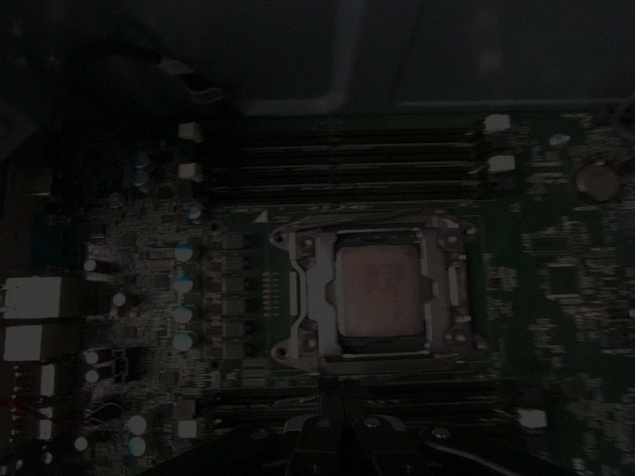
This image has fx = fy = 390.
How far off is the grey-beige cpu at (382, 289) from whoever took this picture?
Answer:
approx. 183 mm
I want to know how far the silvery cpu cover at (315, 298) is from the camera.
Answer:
approx. 184 mm
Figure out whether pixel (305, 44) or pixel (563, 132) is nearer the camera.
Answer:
pixel (305, 44)
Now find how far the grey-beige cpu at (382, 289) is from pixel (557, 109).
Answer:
approx. 134 mm
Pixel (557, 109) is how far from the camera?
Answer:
approx. 204 mm
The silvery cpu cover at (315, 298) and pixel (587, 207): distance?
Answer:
approx. 146 mm
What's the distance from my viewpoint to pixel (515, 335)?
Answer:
approx. 188 mm
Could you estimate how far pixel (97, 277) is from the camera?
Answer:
approx. 190 mm
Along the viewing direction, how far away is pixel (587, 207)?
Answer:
approx. 198 mm
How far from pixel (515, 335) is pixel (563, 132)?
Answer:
approx. 109 mm
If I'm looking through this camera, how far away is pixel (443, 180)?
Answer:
approx. 197 mm
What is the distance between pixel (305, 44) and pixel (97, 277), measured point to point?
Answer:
approx. 145 mm
